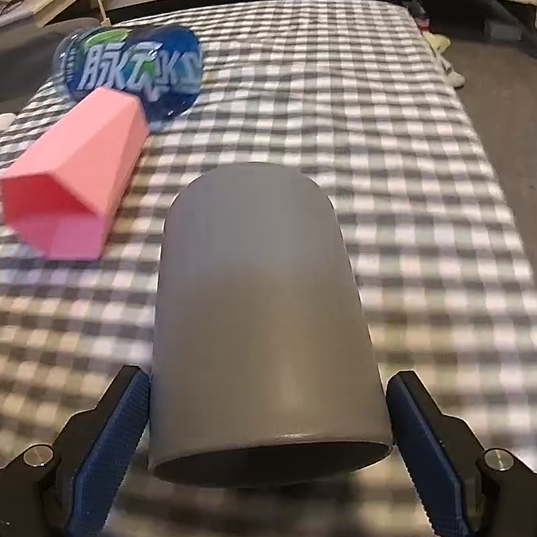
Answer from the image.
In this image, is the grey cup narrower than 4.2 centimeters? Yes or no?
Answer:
No.
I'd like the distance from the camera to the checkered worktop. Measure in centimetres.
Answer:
About 24.7 centimeters.
